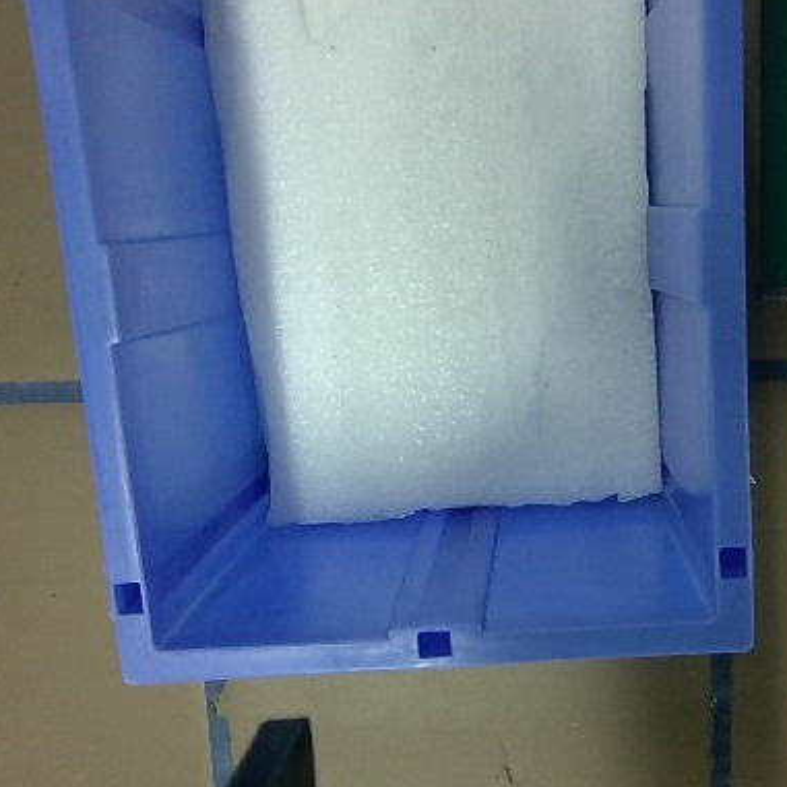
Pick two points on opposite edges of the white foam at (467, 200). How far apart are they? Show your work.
True size ~ 16.6 cm
Edge pixels: (232, 209), (645, 194)
Apparent size = sqrt((645 - 232)**2 + (209 - 194)**2) = 413 px
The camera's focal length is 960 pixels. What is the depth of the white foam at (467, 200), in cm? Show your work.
Distance from the camera = focal length * true size / apparent size = 960 * 16.6 / 413 = 38.6 cm
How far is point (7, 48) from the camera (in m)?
0.40
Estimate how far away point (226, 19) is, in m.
0.37
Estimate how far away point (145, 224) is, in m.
0.33
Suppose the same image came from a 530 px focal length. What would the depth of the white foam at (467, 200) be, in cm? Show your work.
Distance from the camera = focal length * true size / apparent size = 530 * 16.6 / 413 = 21.3 cm
